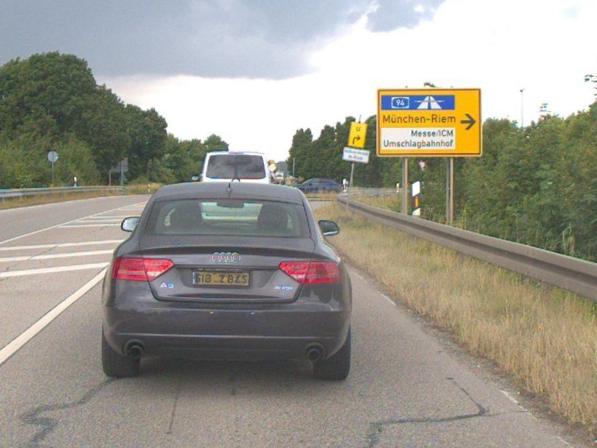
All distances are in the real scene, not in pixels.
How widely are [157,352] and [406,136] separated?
18.4 m

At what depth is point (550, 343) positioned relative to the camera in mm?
8544

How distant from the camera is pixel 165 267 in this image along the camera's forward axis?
23.1 feet

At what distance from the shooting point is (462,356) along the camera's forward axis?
9.21m

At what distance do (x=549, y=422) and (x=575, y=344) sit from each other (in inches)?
68.8

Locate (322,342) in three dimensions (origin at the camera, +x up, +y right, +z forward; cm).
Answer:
(-72, 15, 703)

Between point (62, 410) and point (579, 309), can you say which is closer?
point (62, 410)

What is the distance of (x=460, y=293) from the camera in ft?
38.6

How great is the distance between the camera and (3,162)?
50.2m

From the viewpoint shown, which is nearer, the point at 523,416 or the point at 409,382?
the point at 523,416

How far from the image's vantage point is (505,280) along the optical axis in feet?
41.5

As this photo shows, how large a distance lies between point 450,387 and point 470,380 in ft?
0.94

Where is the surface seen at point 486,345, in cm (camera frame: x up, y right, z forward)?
(-98, 159, 930)

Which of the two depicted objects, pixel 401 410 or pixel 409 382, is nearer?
pixel 401 410

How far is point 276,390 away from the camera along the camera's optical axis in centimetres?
751

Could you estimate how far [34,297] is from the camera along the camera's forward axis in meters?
12.8

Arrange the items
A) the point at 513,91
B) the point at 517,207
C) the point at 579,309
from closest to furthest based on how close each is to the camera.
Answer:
the point at 579,309, the point at 517,207, the point at 513,91

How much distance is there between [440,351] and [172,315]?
315 cm

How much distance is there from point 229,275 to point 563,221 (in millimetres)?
10401

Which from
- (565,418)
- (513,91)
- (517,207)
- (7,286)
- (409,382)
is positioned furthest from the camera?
(513,91)

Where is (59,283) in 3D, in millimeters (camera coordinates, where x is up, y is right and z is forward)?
(-759, -3212, 14447)

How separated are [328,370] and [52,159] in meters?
56.3

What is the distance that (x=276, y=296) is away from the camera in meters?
7.02
